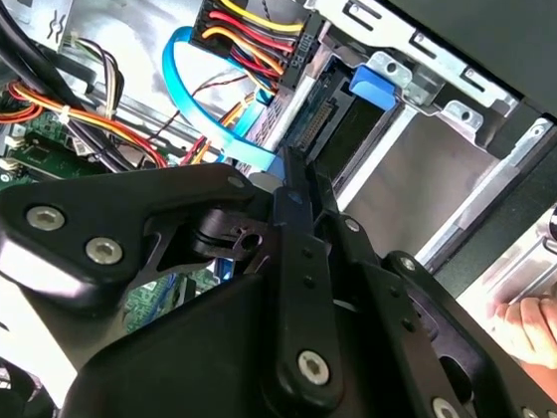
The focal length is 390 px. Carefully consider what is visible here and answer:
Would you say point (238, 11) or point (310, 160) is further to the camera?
point (310, 160)

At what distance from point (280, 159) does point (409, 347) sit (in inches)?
3.50

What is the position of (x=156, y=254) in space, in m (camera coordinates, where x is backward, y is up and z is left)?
(-0.097, -0.011, 0.030)

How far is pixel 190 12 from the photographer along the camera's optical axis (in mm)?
264

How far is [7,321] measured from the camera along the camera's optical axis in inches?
2.82

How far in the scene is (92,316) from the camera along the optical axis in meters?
0.071

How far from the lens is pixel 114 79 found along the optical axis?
231 millimetres

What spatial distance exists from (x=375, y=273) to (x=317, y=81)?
0.272ft

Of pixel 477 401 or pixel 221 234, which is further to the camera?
pixel 221 234

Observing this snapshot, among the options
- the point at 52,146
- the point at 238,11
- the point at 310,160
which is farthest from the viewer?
the point at 52,146

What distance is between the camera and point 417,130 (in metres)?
0.255

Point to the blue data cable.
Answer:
(171, 76)

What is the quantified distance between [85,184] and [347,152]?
10.6cm

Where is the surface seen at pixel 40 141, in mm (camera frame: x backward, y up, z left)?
(-286, 50, 177)

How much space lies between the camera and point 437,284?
0.114m

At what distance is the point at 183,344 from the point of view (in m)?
0.066

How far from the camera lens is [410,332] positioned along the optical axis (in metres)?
0.083

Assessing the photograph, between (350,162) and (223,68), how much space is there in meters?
0.164
